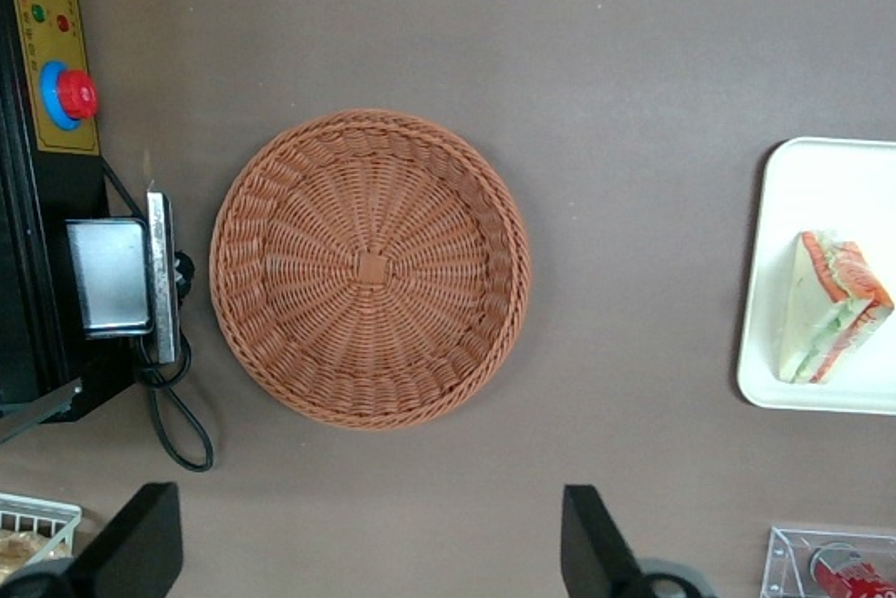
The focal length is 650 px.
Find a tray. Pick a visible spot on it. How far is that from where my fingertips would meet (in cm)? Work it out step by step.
Where the fingertips would meet: at (376, 493), depth ≈ 16.3 cm
Tray: at (890, 195), depth ≈ 61.5 cm
Forward = object depth - fingertip depth = 61.5 - 16.3 = 45.2 cm
Right of the fingertips ≈ 45.6 cm
Down from the fingertips ≈ -13.9 cm
Straight-line distance = sqrt(forward^2 + right^2 + down^2) = sqrt(45.2^2 + 45.6^2 + (-13.9)^2) = 65.7 cm
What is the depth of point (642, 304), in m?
0.642
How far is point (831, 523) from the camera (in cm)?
67.3
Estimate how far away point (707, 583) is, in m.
0.688
